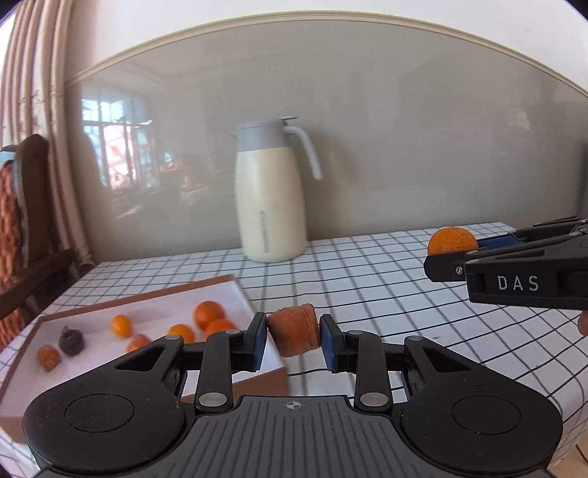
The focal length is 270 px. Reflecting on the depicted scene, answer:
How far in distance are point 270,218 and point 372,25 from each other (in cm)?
56.5

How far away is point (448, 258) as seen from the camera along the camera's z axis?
0.155 metres

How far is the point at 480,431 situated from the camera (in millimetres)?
41

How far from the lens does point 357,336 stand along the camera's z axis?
0.327 feet

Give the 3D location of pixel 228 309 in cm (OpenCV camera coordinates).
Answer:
(-9.1, 7.7, 37.3)

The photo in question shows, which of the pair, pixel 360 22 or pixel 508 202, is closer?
pixel 360 22

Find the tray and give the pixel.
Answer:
[235,291]

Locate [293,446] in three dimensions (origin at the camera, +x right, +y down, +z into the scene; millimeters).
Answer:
(0, 39, 46)

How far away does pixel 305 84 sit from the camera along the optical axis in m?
0.549

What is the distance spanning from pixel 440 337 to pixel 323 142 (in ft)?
1.605

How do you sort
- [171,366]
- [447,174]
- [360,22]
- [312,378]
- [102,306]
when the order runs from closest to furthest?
[171,366] → [312,378] → [102,306] → [360,22] → [447,174]

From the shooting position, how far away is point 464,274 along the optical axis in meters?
0.139

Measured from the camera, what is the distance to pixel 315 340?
5.33 inches

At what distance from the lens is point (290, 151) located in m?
0.502

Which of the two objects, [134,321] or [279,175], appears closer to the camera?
[134,321]

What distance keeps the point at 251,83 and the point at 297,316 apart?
0.596m

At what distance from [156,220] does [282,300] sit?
0.445 metres

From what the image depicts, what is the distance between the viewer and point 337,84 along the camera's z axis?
1.803ft
